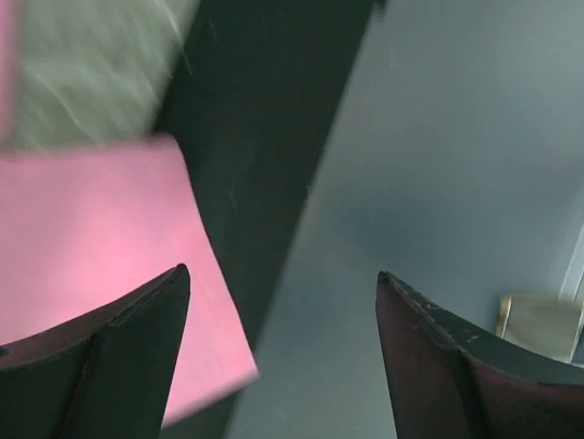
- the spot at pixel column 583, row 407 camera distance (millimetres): 45
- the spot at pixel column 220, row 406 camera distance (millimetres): 310
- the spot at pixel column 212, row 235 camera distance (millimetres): 292
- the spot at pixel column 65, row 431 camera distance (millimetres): 72
